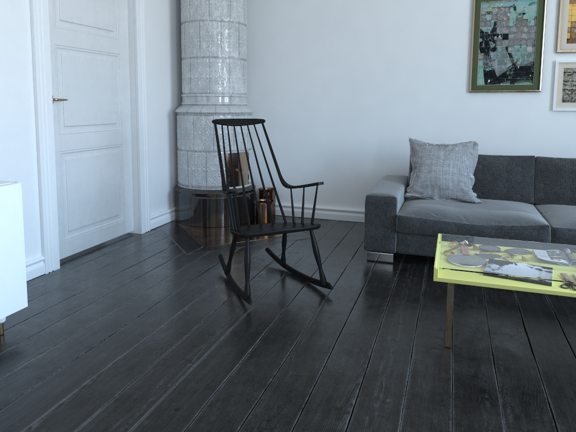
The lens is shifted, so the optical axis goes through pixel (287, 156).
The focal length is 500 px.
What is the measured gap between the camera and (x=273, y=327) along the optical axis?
97.8 inches

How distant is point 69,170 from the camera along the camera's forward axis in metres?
3.48

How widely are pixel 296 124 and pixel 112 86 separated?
68.4 inches

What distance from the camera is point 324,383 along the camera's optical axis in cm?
198

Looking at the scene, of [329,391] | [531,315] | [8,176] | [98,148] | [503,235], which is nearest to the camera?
[329,391]

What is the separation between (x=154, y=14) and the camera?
4281mm

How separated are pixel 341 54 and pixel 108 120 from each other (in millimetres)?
2131

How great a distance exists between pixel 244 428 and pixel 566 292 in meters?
1.38

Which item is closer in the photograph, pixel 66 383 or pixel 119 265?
pixel 66 383

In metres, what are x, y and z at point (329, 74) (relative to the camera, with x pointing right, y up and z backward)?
(0.39, 0.77, -4.64)

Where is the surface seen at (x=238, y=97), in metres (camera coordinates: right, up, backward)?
(-0.45, 0.54, -4.50)

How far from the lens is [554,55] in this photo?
403 centimetres

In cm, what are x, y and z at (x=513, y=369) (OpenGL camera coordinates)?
(96, -90, -210)

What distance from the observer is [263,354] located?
7.27ft

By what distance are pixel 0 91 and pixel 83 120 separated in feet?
2.49

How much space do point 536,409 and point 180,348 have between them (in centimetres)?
147

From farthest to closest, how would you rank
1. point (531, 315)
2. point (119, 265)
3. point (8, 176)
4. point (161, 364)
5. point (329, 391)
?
point (119, 265) > point (8, 176) > point (531, 315) > point (161, 364) > point (329, 391)

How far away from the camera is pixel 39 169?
124 inches

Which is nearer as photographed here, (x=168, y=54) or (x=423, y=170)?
(x=423, y=170)

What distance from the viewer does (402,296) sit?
2879 millimetres

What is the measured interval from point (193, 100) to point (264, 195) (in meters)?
1.12

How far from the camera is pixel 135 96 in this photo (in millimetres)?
4082

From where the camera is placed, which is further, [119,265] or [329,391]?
[119,265]
